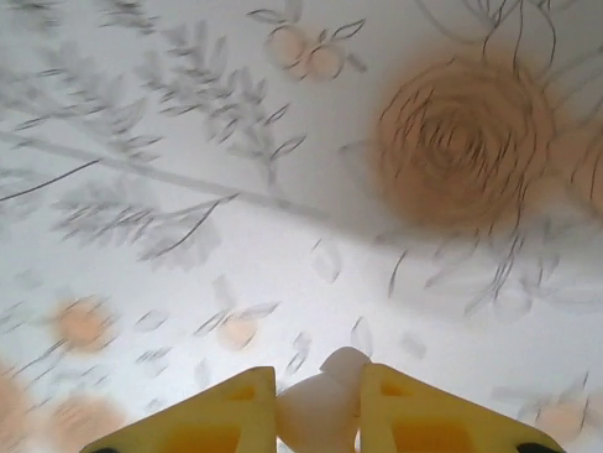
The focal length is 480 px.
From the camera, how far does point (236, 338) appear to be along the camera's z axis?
0.138m

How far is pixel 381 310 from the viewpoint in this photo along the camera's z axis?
12.9cm

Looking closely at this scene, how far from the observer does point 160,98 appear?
0.125 m

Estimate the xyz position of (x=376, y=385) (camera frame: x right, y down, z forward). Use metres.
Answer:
(0.013, 0.027, 0.083)

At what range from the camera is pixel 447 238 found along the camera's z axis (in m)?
0.121

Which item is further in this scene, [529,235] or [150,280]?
[150,280]

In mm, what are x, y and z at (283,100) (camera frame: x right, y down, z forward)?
(-4, -31, 119)

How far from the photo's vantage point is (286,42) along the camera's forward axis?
0.380 feet

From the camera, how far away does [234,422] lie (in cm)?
7.2

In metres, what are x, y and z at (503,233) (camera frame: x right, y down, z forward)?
(0.050, 0.002, 0.118)

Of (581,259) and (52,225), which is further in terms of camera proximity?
(52,225)

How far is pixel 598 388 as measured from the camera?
0.124m

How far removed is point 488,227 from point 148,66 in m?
0.095

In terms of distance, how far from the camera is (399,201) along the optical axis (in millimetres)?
121

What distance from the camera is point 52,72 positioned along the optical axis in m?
0.128

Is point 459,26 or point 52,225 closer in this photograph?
point 459,26

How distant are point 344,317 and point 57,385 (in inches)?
3.72

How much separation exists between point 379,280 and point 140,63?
0.084 meters

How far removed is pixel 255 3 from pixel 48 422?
14.3 centimetres

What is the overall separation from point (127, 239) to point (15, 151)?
40 mm

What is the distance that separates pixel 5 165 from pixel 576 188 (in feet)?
0.500
